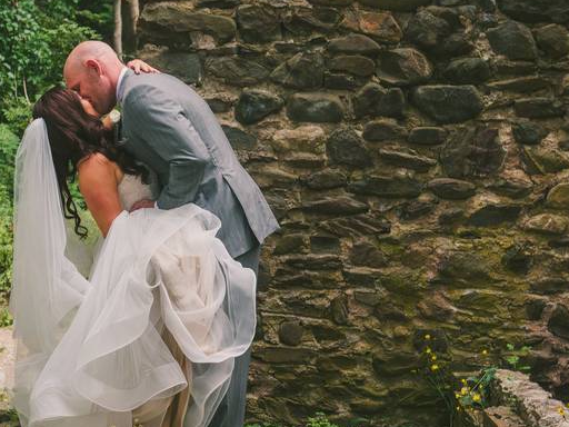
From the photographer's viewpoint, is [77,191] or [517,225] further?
[77,191]

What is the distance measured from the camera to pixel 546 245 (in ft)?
16.5

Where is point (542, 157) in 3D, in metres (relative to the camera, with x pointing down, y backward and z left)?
(-0.28, -4.99, -1.27)

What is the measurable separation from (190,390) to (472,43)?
2.22m

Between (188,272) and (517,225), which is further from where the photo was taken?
(517,225)

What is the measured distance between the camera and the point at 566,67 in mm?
4975

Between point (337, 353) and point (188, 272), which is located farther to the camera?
point (337, 353)

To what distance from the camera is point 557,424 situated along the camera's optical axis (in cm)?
397

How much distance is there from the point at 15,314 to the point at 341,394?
172 centimetres

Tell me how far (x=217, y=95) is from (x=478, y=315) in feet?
5.56

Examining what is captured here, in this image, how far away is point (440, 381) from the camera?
5.01 meters

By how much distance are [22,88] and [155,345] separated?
864cm

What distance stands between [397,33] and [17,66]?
7.86 metres

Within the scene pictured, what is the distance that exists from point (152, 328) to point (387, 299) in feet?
4.70

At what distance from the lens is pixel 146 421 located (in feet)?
13.5

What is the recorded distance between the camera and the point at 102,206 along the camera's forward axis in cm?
420

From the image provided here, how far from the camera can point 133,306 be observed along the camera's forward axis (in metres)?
3.97

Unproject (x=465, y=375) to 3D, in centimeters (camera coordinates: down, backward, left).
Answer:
(80, -500, -89)

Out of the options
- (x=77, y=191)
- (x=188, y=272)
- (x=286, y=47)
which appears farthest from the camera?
(x=77, y=191)

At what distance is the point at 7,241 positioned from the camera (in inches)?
391

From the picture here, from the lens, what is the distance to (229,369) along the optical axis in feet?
13.4

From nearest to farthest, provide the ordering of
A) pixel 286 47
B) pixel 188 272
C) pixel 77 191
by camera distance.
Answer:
1. pixel 188 272
2. pixel 286 47
3. pixel 77 191

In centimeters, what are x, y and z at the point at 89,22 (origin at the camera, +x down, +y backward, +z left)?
(-259, -1307, 265)
